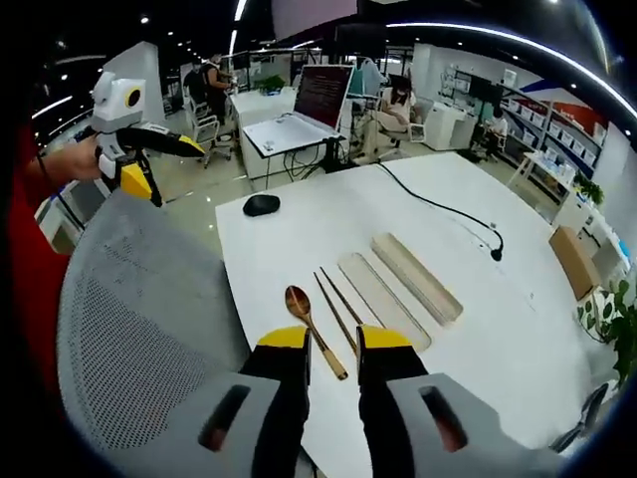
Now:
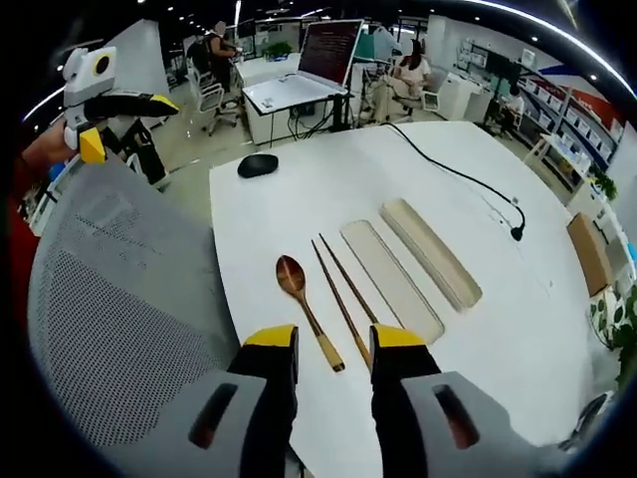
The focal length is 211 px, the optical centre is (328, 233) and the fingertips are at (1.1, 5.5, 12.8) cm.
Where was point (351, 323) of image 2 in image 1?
[351, 339]
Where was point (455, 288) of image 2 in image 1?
[438, 306]
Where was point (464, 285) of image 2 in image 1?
[446, 303]
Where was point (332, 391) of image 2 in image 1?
[338, 397]
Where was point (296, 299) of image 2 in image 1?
[303, 321]
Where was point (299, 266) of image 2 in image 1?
[304, 294]
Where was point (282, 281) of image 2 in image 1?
[290, 307]
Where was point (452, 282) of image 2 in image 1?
[436, 301]
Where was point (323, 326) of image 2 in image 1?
[328, 342]
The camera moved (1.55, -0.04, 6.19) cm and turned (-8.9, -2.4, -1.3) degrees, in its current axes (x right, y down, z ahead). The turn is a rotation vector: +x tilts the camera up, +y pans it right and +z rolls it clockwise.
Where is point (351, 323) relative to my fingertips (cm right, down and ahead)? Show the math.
Match in image 1: (351, 339)
Lens distortion: too large to triangulate
Estimated depth ≈ 27.0 cm
Right of the camera ≈ 3.1 cm
Down from the camera ≈ 12.3 cm
Offset = (right, down, depth) − fingertips = (3.1, 12.3, 27.0) − (1.1, 5.5, 12.8) = (2.0, 6.8, 14.2) cm
Between the fingers? no
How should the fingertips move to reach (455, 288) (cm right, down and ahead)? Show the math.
Match in image 1: (438, 306)
Lens distortion: too large to triangulate
Estimated depth ≈ 28.3 cm
Right of the camera ≈ 20.1 cm
Down from the camera ≈ 8.7 cm
Offset = (right, down, depth) − fingertips = (20.1, 8.7, 28.3) − (1.1, 5.5, 12.8) = (19.0, 3.2, 15.5) cm
Between the fingers? no
